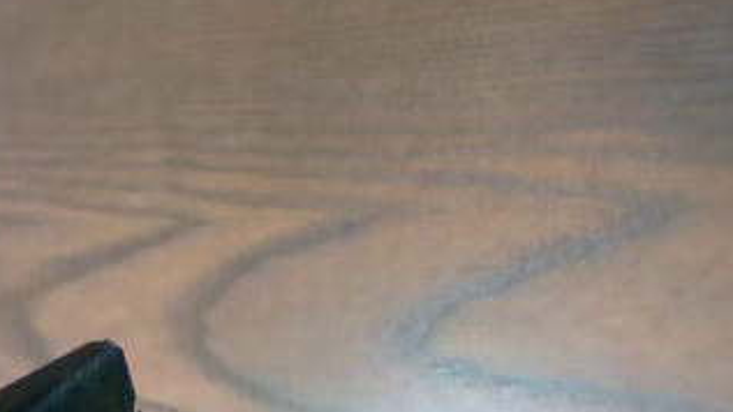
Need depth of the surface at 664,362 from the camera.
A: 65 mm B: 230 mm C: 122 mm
B
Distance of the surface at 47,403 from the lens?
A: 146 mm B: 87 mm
B
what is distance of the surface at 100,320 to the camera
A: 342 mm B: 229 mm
A
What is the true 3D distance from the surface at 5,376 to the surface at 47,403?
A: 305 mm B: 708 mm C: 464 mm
A
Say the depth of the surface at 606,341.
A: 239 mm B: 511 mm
A
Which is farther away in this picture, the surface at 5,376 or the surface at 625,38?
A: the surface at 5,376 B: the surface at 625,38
A
